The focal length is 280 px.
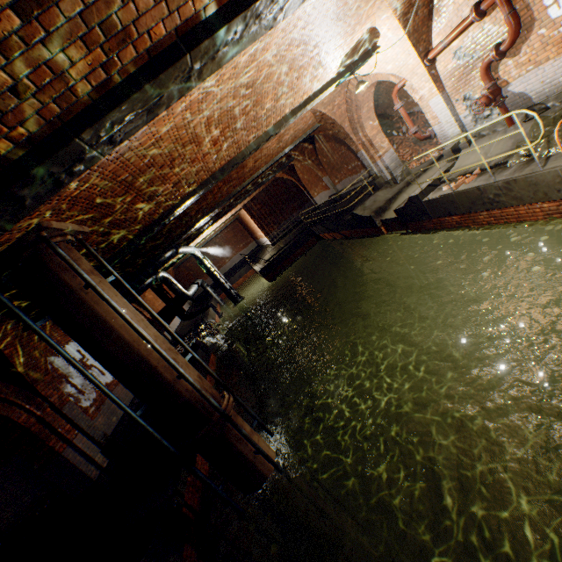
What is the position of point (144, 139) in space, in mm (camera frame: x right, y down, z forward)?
(-1986, -2062, 4086)

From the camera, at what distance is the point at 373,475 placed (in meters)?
8.52

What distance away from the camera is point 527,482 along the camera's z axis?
6262 mm

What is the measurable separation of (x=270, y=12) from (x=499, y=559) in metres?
9.80

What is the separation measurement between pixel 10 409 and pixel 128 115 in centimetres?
775

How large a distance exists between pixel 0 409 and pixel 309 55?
412 inches

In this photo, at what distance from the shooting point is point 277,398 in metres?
14.6

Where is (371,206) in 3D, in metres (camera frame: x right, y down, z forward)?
(4.18, -3.42, 12.94)

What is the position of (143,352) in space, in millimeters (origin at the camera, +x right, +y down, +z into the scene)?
(-2363, 1231, 4832)

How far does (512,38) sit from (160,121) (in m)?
7.87

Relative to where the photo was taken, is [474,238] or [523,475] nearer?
[523,475]

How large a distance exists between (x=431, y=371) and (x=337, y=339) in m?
6.72

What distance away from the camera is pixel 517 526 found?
581 centimetres

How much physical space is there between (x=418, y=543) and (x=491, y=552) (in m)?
1.47

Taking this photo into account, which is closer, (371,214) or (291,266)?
(371,214)

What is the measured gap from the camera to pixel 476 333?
9656 mm

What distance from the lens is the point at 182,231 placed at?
12.0 metres

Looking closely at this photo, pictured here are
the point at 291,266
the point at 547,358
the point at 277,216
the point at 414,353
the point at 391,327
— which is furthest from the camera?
the point at 277,216

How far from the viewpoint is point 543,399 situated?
7.05 meters

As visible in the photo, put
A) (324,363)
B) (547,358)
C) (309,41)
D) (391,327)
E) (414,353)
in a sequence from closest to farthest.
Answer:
1. (309,41)
2. (547,358)
3. (414,353)
4. (391,327)
5. (324,363)

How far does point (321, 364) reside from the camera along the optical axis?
50.4 ft

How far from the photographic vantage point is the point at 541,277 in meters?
7.38
